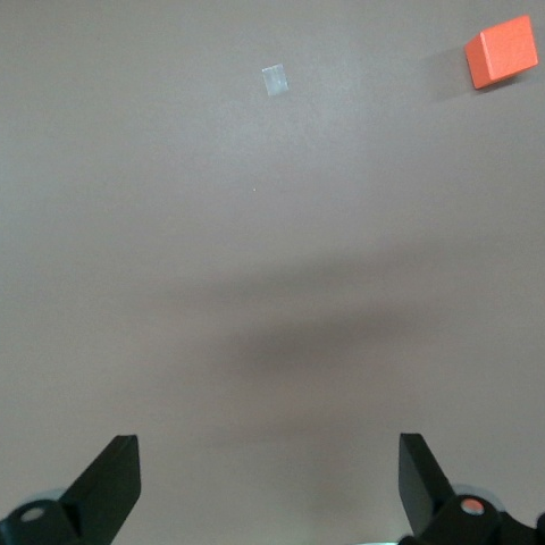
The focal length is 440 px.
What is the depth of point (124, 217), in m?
0.534
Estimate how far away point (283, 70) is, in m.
0.491
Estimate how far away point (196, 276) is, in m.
0.548
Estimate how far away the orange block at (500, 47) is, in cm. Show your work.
True size ≈ 5.1 cm
Edge pixels: (493, 27), (511, 76)
Apparent size = √((511 − 493)² + (76 − 27)²) = 52 px
Distance from the camera = focal length × true size / apparent size = 440 × 5.1 / 52 = 43.2 cm
